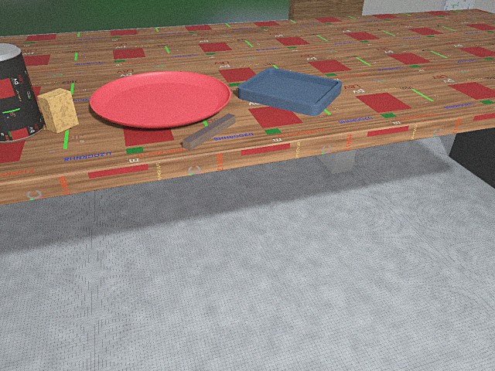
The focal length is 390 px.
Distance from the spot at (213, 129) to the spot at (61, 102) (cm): 20.7
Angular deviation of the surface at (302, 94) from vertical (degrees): 90
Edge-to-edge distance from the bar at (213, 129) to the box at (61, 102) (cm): 17.0
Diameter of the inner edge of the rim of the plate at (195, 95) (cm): 20.9
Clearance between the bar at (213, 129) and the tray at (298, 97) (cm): 7.8
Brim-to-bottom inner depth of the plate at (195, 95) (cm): 1.4
